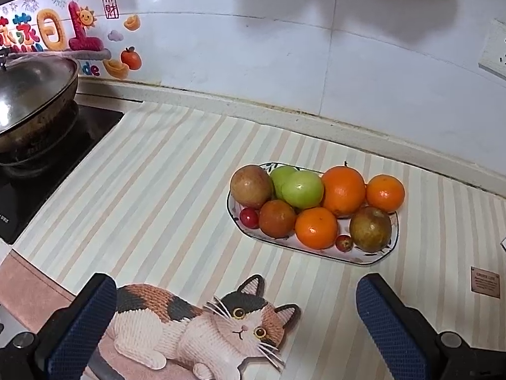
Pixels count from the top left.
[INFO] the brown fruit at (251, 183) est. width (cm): 6.0
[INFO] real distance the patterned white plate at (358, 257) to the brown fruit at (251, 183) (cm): 19.0
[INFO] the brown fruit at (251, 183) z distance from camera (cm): 43.3
